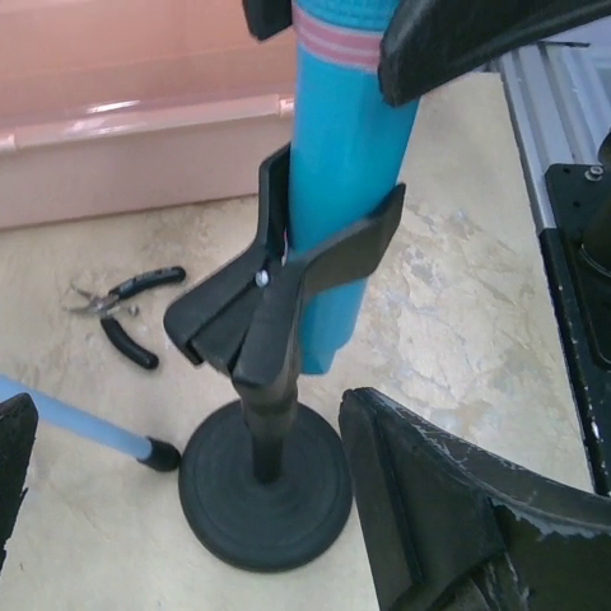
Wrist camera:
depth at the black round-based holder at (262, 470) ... 31.0 cm.
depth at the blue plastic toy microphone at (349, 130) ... 13.2 cm.
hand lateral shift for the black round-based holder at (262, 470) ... Right 3.0 cm.
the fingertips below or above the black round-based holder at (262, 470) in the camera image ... Above.
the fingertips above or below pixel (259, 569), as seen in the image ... Above.
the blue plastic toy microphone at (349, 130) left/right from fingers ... Right 3.8 cm.
